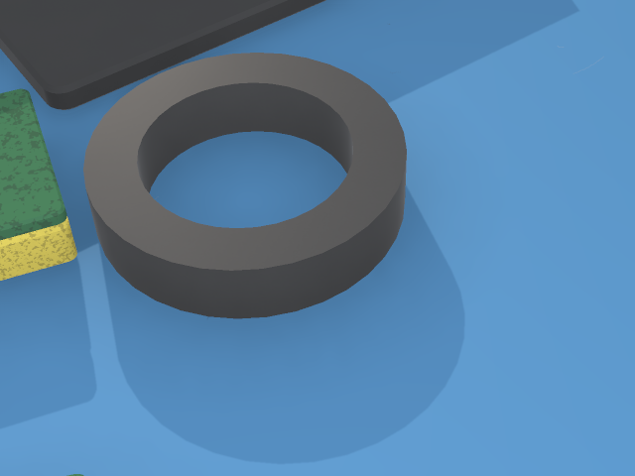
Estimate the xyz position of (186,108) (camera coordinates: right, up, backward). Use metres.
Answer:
(-0.049, 0.048, -0.416)

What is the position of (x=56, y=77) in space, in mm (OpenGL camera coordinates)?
(-104, 64, -443)

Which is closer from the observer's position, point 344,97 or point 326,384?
point 326,384

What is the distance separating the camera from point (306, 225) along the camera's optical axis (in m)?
0.365

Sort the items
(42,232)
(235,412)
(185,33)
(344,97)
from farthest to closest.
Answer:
(185,33) > (344,97) > (42,232) > (235,412)

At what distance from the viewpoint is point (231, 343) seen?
1.191ft

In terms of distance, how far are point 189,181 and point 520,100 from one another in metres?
0.136

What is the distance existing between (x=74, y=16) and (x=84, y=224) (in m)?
0.114

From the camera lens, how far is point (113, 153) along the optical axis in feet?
1.289

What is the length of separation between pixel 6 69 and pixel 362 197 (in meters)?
0.182

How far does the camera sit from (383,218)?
37.2cm

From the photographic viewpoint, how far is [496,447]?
33.3 cm

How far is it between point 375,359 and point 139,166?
0.362ft

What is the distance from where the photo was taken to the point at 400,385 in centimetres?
35.0

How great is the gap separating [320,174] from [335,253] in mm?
64

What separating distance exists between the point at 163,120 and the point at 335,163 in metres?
0.066

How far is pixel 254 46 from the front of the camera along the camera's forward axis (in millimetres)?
473

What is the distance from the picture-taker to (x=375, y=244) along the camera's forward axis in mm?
376

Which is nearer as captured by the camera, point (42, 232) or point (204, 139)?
point (42, 232)

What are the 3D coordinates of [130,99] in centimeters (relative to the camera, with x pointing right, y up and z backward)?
(-6.9, 5.1, -41.3)

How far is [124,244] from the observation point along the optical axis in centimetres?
36.5

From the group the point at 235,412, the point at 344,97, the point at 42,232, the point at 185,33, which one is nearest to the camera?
the point at 235,412
